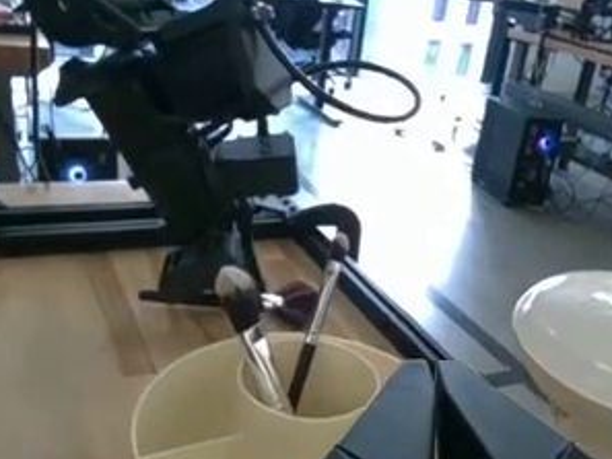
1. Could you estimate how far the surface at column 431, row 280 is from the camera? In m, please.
Approximately 2.45 meters.
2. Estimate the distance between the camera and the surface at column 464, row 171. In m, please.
Approximately 3.75 meters.
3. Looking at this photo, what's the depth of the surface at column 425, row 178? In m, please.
Approximately 3.54 meters.
